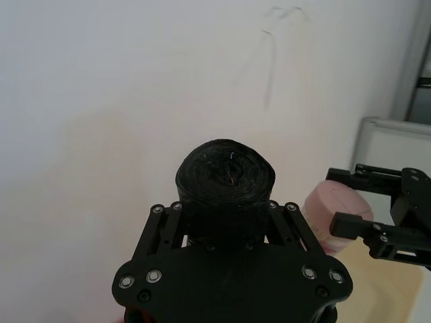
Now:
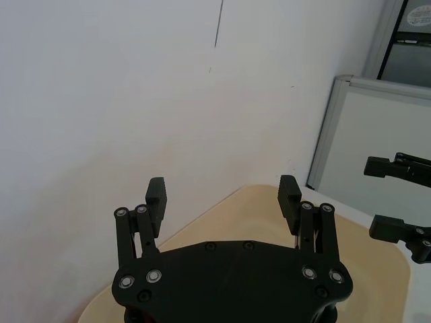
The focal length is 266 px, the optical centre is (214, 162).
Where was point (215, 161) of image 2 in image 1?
hidden
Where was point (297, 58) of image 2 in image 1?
[325, 110]
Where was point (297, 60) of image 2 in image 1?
[325, 112]
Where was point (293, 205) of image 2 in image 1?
moved
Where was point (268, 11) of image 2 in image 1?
[300, 82]
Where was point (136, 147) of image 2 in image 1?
hidden
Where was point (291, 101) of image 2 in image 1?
[321, 143]
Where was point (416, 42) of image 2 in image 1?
out of view
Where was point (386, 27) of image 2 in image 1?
[410, 74]
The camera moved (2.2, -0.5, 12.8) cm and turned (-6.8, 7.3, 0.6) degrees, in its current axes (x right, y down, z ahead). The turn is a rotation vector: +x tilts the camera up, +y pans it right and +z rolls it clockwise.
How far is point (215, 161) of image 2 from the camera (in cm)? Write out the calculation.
Match in image 1: hidden, so can't triangulate
Estimated depth ≈ 37.4 cm
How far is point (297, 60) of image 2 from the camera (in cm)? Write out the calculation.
Match in image 1: (325, 112)
Lens distortion: small
Without the rotation = (325, 112) rotated by (6.8, -7.3, -0.6) degrees = (289, 80)
Disparity in y = 80 - 60 = 20 px
Pixels from centre = 80 - 162 = -82 px
Depth = (focal length · move down - pixels from centre · move ahead) / disparity = (266 · (-0.5) - (-82) · 12.8) / 20 = (-133 - (-1049.6)) / 20 = 916.6 / 20 = 45.8 cm
